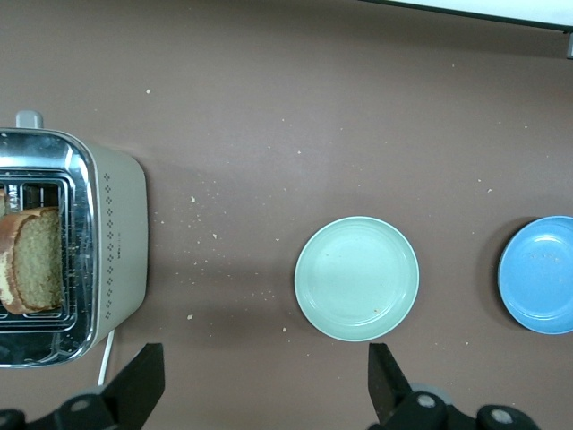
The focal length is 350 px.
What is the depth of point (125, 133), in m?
0.527
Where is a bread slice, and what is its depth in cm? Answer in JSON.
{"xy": [30, 236], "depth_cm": 33.6}
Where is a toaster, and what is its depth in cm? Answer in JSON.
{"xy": [94, 183], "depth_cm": 36.2}
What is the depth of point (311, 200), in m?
0.555
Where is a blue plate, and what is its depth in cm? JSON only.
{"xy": [535, 264], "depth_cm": 58.2}
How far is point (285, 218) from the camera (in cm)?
55.3
